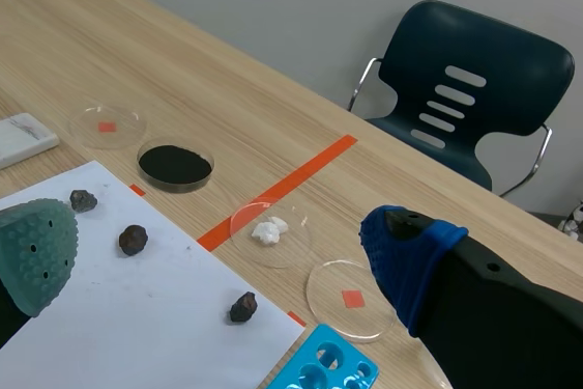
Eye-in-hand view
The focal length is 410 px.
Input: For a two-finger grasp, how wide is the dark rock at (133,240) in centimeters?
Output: 3 cm.
